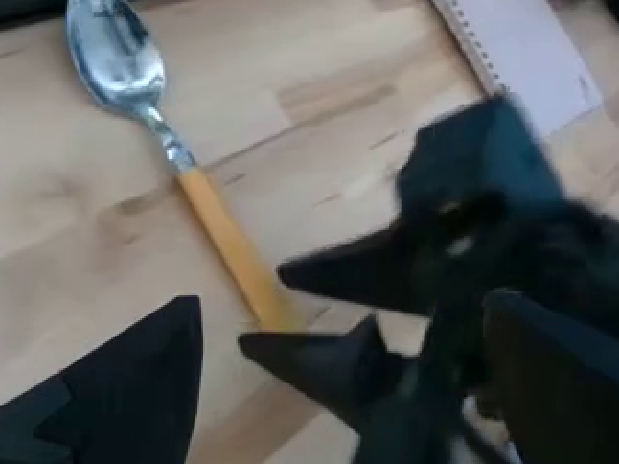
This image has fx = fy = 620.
How should the jaws travel relative to themselves to get to the spoon near x=115, y=54? Report lengths in centimeters. Answer in a sentence.
Relative to the gripper's fingertips, the spoon near x=115, y=54 is positioned 9.1 cm to the left, 2.6 cm up and 20.2 cm forward.
